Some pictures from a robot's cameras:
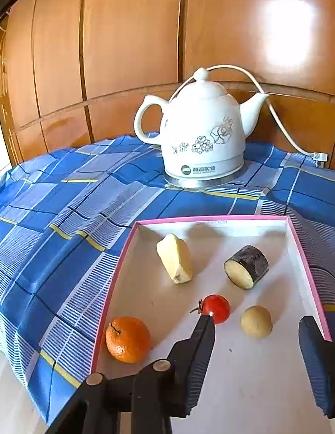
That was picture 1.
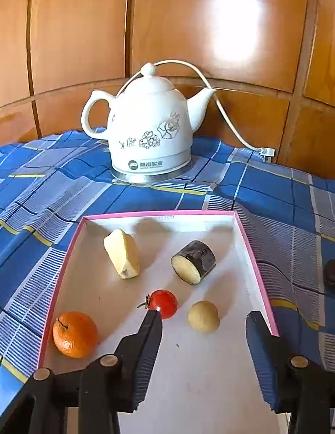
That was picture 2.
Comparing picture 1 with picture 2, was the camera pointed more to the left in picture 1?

yes

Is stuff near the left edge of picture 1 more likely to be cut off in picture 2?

yes

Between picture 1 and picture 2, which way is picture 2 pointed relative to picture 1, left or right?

right

